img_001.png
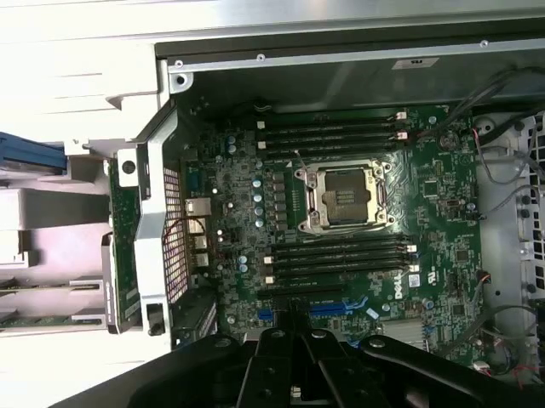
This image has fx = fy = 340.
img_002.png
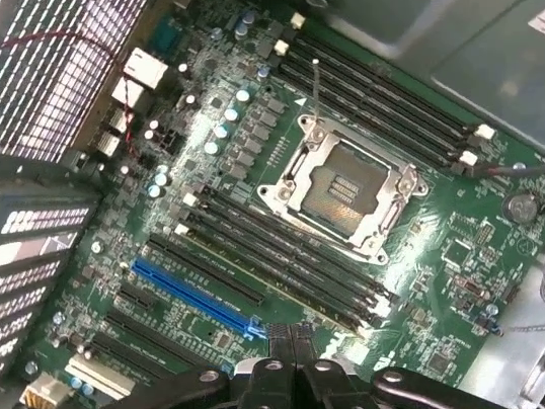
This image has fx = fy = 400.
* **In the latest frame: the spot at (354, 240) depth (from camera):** 11 inches
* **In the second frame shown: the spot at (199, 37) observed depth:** 11 inches
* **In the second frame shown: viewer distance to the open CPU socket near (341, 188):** 11 inches
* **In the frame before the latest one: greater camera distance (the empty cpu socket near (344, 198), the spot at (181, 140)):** the empty cpu socket near (344, 198)
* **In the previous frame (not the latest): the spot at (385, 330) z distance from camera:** 14 inches
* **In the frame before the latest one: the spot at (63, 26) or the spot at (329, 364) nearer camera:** the spot at (329, 364)
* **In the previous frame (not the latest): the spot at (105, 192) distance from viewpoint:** 14 inches
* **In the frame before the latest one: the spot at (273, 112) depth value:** 14 inches
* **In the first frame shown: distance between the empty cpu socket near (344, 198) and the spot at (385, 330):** 6 inches
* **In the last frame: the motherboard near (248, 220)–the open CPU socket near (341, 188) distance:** 3 inches
